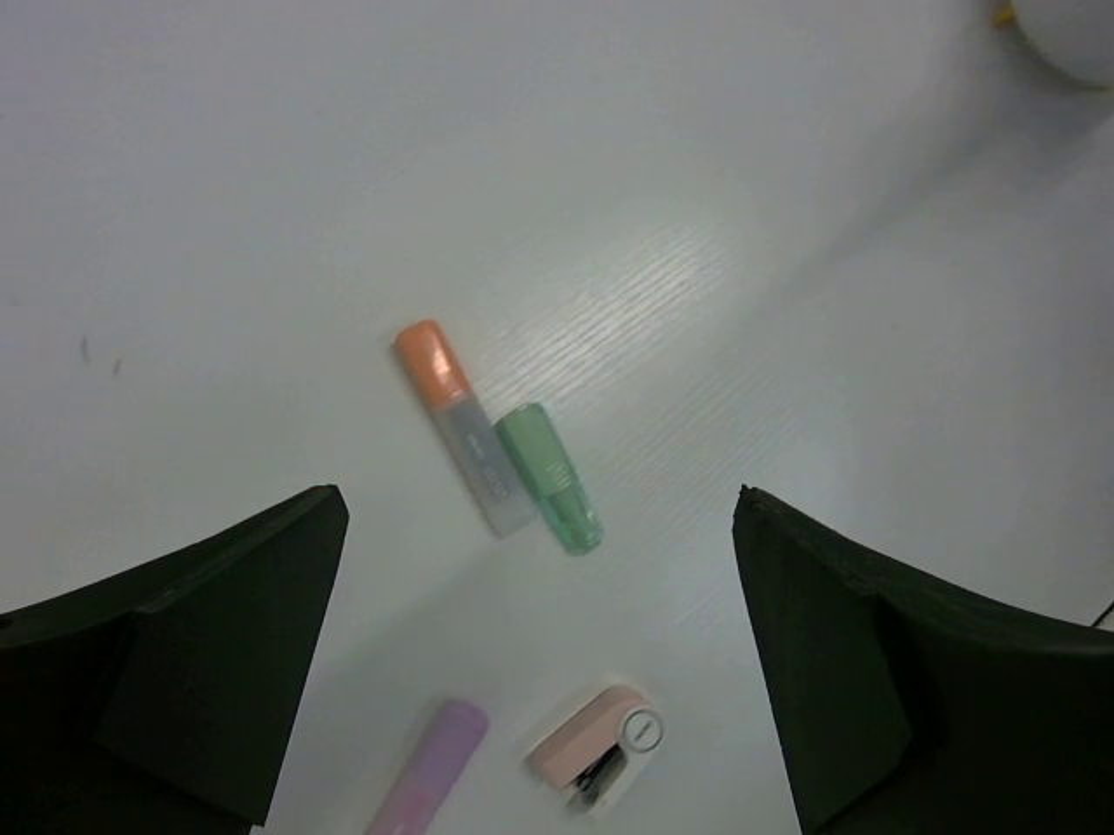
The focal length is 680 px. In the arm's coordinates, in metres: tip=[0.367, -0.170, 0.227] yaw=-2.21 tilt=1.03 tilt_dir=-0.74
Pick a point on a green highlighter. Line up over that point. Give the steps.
Green highlighter: pixel (531, 442)
Spot straight below the gripper: (480, 512)
Offset right in the picture ≈ 0.025 m
Offset up in the picture ≈ 0.036 m
Picture right, in the arm's axes = (cos(yaw), sin(yaw)) = (cos(-2.21), sin(-2.21)) = (-0.597, -0.803)
Picture up, in the arm's axes = (-sin(yaw), cos(yaw)) = (0.803, -0.597)
Move = offset right · picture right + offset up · picture up = 0.025 · (-0.597, -0.803) + 0.036 · (0.803, -0.597) = (0.014, -0.042) m
Goal = tip + move = (0.367, -0.170) + (0.014, -0.042) = (0.381, -0.212) m
Distance to move = √(0.014² + (-0.042)²) = 0.044 m
Lined up to begin with (within 0.02 m)? 0.044 ≥ 0.02, so no
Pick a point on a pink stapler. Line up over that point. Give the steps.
Pink stapler: pixel (601, 748)
Spot straight below the gripper: (480, 512)
Offset right in the picture ≈ 0.060 m
Offset up in the picture ≈ -0.117 m
Picture right, in the arm's axes = (cos(yaw), sin(yaw)) = (cos(-2.21), sin(-2.21)) = (-0.597, -0.803)
Picture up, in the arm's axes = (-sin(yaw), cos(yaw)) = (0.803, -0.597)
Move = offset right · picture right + offset up · picture up = 0.060 · (-0.597, -0.803) + (-0.117) · (0.803, -0.597) = (-0.130, 0.022) m
Goal = tip + move = (0.367, -0.170) + (-0.130, 0.022) = (0.237, -0.148) m
Distance to move = √((-0.130)² + 0.022²) = 0.132 m
Lined up to begin with (within 0.02 m)? 0.132 ≥ 0.02, so no
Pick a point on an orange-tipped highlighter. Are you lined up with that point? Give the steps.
Orange-tipped highlighter: pixel (423, 348)
Spot straight below the gripper: (480, 512)
Offset right in the picture ≈ -0.031 m
Offset up in the picture ≈ 0.082 m
Picture right, in the arm's axes = (cos(yaw), sin(yaw)) = (cos(-2.21), sin(-2.21)) = (-0.597, -0.803)
Picture up, in the arm's axes = (-sin(yaw), cos(yaw)) = (0.803, -0.597)
Move = offset right · picture right + offset up · picture up = -0.031 · (-0.597, -0.803) + 0.082 · (0.803, -0.597) = (0.084, -0.024) m
Goal = tip + move = (0.367, -0.170) + (0.084, -0.024) = (0.451, -0.194) m
Distance to move = √(0.084² + (-0.024)²) = 0.087 m
Lined up (within 0.02 m)? 0.087 ≥ 0.02, so no
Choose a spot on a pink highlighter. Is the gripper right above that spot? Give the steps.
Pink highlighter: pixel (455, 734)
Spot straight below the gripper: (480, 512)
Offset right in the picture ≈ -0.012 m
Offset up in the picture ≈ -0.113 m
Picture right, in the arm's axes = (cos(yaw), sin(yaw)) = (cos(-2.21), sin(-2.21)) = (-0.597, -0.803)
Picture up, in the arm's axes = (-sin(yaw), cos(yaw)) = (0.803, -0.597)
Move = offset right · picture right + offset up · picture up = -0.012 · (-0.597, -0.803) + (-0.113) · (0.803, -0.597) = (-0.084, 0.077) m
Goal = tip + move = (0.367, -0.170) + (-0.084, 0.077) = (0.283, -0.093) m
Distance to move = √((-0.084)² + 0.077²) = 0.114 m
Lined up (within 0.02 m)? 0.114 ≥ 0.02, so no
